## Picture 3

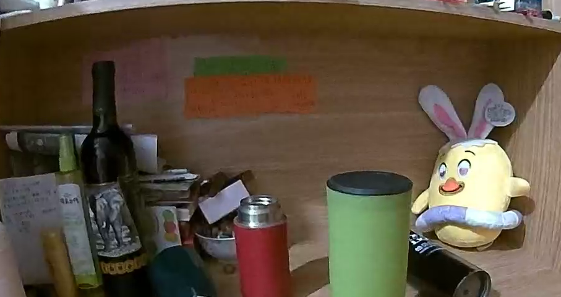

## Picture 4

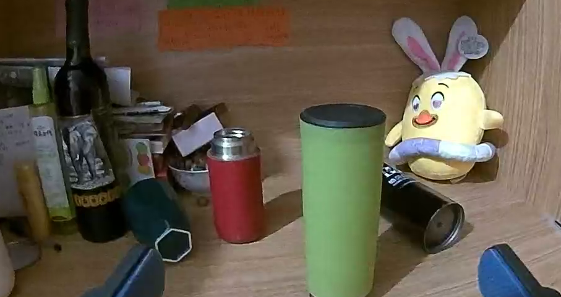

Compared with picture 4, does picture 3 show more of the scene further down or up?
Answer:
Up.
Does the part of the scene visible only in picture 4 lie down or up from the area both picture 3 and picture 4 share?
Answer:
Down.
